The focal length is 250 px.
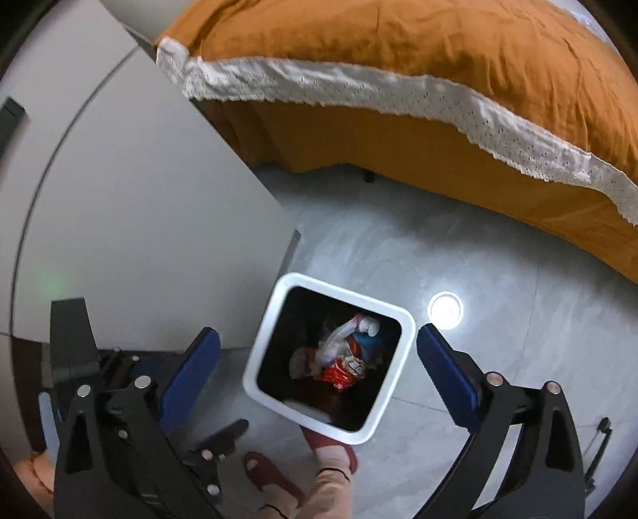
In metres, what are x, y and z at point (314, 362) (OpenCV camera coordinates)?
(-0.006, 0.221, 0.510)

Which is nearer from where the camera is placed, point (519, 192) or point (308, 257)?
point (519, 192)

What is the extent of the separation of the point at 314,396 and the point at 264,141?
593 mm

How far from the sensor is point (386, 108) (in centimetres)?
30.0

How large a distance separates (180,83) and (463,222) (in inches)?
29.38

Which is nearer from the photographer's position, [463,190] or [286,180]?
[463,190]

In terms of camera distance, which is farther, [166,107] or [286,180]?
[286,180]

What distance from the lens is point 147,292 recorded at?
0.256m

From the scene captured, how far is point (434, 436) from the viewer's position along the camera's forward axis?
45.2 cm

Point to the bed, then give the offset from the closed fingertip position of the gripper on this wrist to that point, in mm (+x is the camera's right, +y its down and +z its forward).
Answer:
(399, 60), offset (101, -289, 86)

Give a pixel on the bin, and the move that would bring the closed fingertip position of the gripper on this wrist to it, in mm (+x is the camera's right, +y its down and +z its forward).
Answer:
(271, 319), offset (-68, 46, 214)

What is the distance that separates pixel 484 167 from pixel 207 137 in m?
0.437

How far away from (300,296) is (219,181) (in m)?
0.218

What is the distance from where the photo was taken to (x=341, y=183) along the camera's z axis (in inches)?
27.73

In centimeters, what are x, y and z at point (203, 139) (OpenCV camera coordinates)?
(-15.1, -16.1, 26.9)

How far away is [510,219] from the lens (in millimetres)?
530

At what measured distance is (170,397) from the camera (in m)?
0.061

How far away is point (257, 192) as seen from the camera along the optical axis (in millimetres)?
420

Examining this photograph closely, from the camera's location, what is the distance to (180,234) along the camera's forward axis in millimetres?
288
